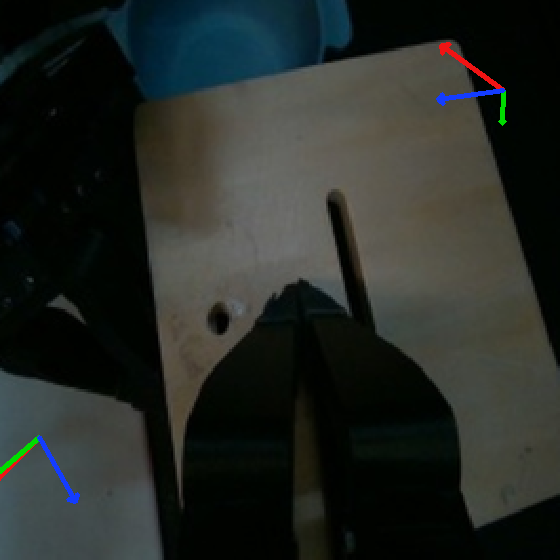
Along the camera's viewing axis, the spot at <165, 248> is 5.7 inches out.
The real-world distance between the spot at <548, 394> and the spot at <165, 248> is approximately 6.1 inches.
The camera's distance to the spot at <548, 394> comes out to 6.2 inches.
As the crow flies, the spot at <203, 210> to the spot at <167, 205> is 0.5 inches.
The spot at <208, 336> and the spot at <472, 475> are 4.2 inches apart.
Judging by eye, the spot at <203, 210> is 5.9 inches from the camera.
